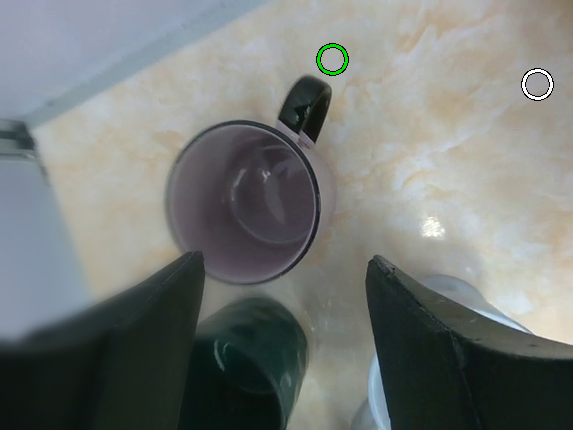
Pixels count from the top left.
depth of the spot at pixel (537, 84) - 0.238 m
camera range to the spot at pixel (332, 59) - 0.269 m
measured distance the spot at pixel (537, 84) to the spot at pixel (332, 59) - 0.130 m
